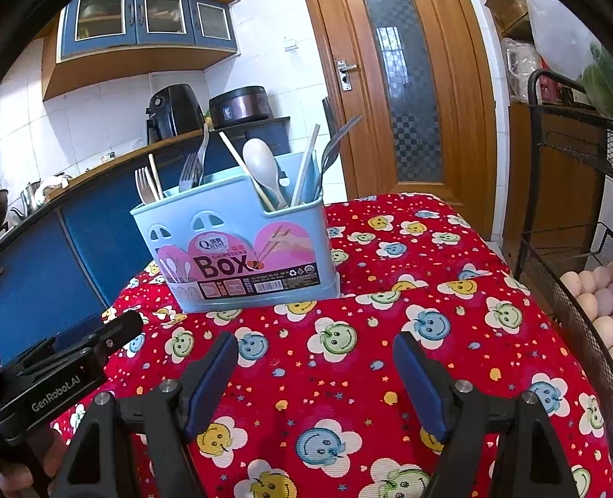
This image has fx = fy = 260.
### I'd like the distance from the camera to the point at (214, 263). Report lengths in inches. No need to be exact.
9 in.

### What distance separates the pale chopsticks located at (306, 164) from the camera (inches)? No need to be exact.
9 in.

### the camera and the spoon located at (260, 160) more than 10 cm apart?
Yes.

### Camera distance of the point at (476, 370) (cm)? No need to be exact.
13 cm.

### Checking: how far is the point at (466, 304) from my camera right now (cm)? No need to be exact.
18 cm.

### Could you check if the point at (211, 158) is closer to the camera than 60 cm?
No.

